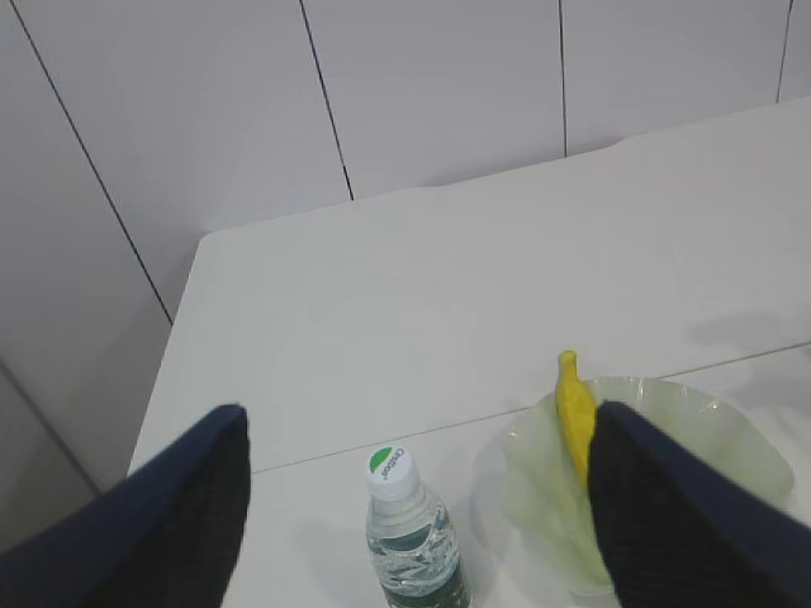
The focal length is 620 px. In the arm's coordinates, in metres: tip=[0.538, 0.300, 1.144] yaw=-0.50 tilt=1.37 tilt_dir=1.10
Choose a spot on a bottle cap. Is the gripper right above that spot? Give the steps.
Bottle cap: pixel (393, 478)
Going straight down, the gripper lands: below the picture
Offset right in the picture ~ -0.040 m
Offset up in the picture ~ 0.172 m
Picture right, in the arm's axes = (cos(yaw), sin(yaw)) = (cos(-0.50), sin(-0.50)) = (0.878, -0.479)
Picture up, in the arm's axes = (-sin(yaw), cos(yaw)) = (0.479, 0.878)
Move = offset right * picture right + offset up * picture up = -0.040 * (0.878, -0.479) + 0.172 * (0.479, 0.878) = (0.047, 0.170) m
Goal = tip + move = (0.538, 0.300) + (0.047, 0.170) = (0.585, 0.470) m
Length of the move = sqrt(0.047**2 + 0.170**2) = 0.176 m
Lined up (within 0.02 m)? 0.176 >= 0.02, so no
